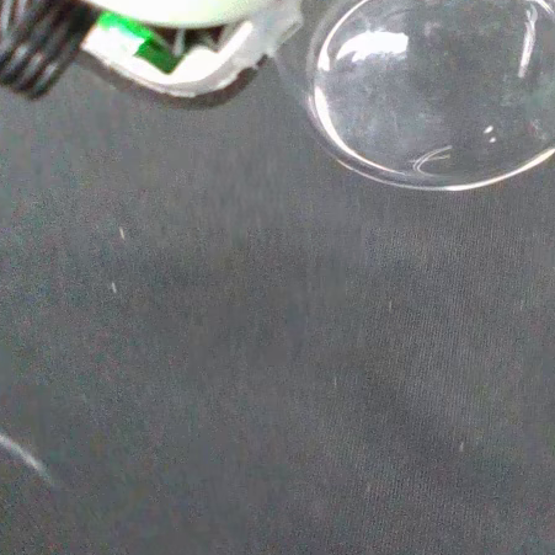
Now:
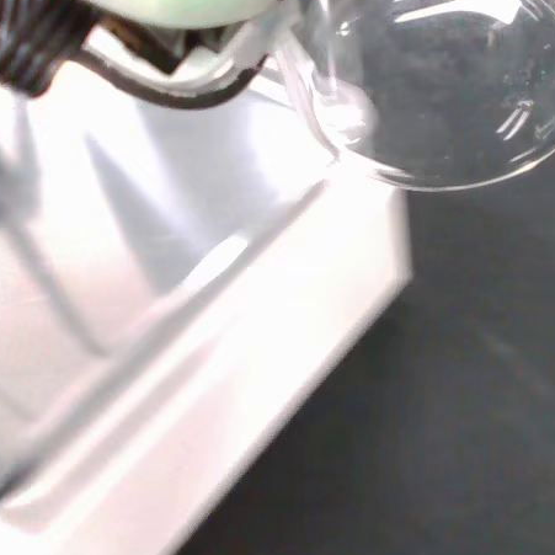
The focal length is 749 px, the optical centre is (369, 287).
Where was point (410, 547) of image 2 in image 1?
out of view
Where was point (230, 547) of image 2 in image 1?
out of view
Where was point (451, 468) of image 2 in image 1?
out of view
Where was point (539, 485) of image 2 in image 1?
out of view
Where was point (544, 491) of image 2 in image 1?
out of view
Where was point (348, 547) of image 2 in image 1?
out of view
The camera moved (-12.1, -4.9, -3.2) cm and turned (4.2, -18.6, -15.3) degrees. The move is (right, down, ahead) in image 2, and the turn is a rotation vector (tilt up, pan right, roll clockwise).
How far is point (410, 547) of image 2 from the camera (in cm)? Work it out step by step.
In image 1: out of view, so can't triangulate
Estimated depth ~ 21.4 cm
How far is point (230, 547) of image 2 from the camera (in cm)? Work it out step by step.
In image 1: out of view, so can't triangulate
Estimated depth ~ 21.7 cm
